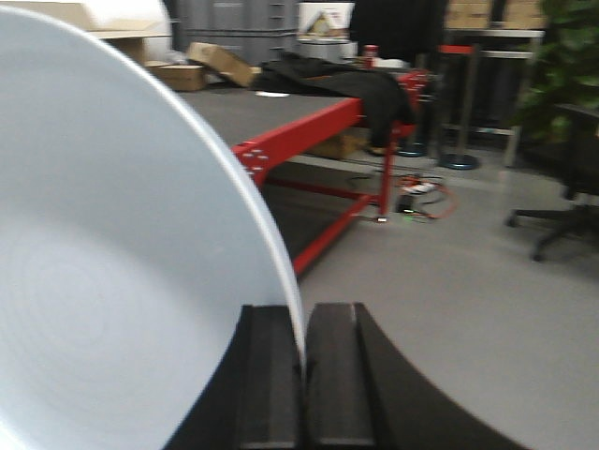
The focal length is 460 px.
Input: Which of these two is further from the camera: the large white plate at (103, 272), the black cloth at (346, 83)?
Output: black cloth
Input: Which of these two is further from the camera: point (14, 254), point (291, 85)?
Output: point (291, 85)
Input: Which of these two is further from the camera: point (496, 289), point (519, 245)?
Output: point (519, 245)
